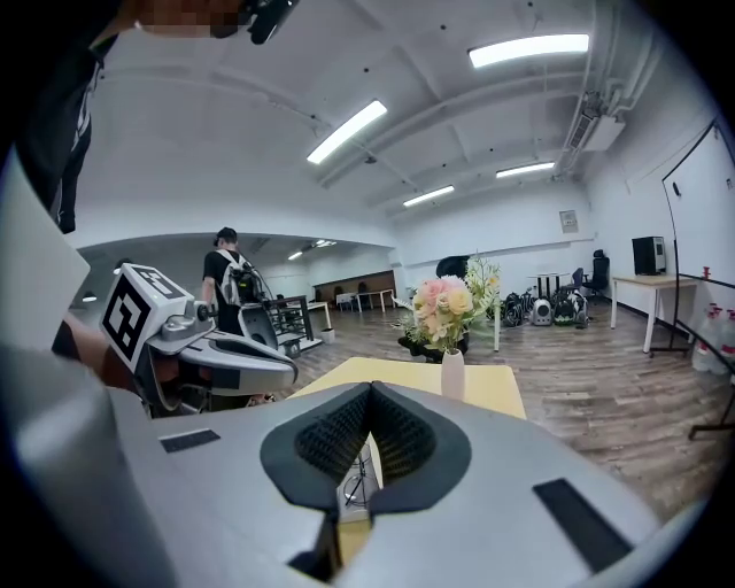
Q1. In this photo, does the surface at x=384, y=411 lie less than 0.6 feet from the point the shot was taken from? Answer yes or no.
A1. Yes.

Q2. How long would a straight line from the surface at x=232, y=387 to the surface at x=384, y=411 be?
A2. Estimated: 0.4 feet.

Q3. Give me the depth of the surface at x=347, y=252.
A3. About 20.9 feet.

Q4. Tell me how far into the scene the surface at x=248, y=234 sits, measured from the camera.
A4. Roughly 7.9 feet from the viewpoint.

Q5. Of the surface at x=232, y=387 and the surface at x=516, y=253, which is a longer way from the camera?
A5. The surface at x=516, y=253 is further away.

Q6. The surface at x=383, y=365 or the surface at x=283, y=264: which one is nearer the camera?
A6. That would be the surface at x=383, y=365.

